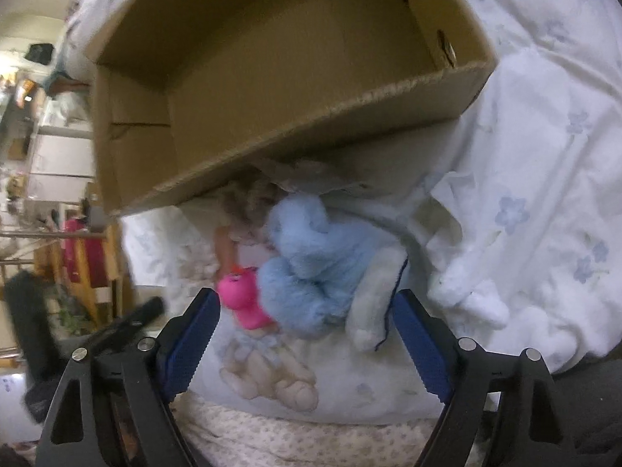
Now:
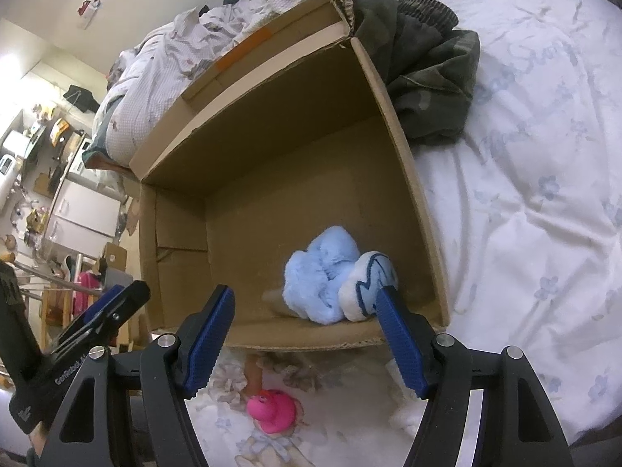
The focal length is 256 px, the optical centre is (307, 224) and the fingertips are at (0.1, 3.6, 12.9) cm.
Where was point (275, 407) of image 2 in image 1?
[252, 287]
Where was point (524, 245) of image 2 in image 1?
[542, 74]
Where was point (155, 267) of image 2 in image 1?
[109, 145]
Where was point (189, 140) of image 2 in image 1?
out of view
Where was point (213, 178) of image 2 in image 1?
[171, 44]
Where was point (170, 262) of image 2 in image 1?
[126, 137]
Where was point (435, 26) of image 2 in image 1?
out of view
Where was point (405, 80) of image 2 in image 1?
out of view
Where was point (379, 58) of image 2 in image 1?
out of view
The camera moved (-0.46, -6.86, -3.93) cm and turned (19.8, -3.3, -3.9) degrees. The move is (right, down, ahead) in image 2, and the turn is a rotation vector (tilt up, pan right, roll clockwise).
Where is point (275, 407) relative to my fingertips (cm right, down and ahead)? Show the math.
Match in image 1: (252, 287)
Lens distortion: too large to triangulate
Depth ~ 19.3 cm
Right of the camera ~ -2.9 cm
Down from the camera ~ 17.0 cm
Offset = (right, down, depth) - fingertips = (-2.9, 17.0, 19.3) - (0.1, 3.6, 12.9) = (-3.0, 13.4, 6.4) cm
Between the fingers? no
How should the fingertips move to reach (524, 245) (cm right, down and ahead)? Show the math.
Match in image 1: (542, 74)
Lens distortion: too large to triangulate
Depth ~ 14.6 cm
Right of the camera ~ 17.0 cm
Down from the camera ~ 1.6 cm
Offset = (right, down, depth) - fingertips = (17.0, 1.6, 14.6) - (0.1, 3.6, 12.9) = (16.9, -2.0, 1.7) cm
Between the fingers? no
